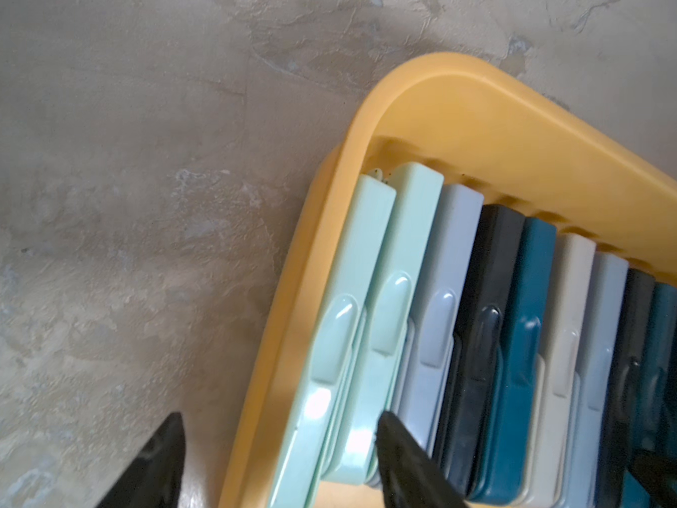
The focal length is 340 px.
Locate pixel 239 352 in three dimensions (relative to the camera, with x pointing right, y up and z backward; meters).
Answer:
(-0.050, -0.045, -0.162)

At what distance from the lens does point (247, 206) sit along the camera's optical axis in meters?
0.162

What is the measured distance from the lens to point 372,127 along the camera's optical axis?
110mm

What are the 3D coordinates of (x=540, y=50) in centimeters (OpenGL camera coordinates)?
(13.4, 12.9, -24.4)

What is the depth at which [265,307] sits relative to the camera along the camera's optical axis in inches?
6.59

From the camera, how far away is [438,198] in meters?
0.163

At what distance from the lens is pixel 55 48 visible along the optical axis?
124mm

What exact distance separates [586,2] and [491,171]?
0.596ft

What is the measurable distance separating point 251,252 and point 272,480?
0.093 metres

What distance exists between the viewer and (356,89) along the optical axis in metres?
0.186

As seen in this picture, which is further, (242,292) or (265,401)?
(242,292)

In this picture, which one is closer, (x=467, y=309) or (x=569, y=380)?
(x=467, y=309)

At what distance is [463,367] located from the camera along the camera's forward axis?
6.76 inches

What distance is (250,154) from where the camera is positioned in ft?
0.531

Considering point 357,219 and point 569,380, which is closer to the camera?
point 357,219

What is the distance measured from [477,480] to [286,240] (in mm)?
141

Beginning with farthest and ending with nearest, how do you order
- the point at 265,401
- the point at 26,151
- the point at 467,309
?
the point at 467,309 → the point at 26,151 → the point at 265,401

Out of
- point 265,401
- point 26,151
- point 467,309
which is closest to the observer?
point 265,401

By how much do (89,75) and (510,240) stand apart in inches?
8.27

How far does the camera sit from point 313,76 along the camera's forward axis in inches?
6.89

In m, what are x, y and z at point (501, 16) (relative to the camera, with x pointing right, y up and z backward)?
(0.103, 0.144, -0.228)

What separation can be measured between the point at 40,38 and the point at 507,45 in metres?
0.261

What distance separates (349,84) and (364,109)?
86 millimetres
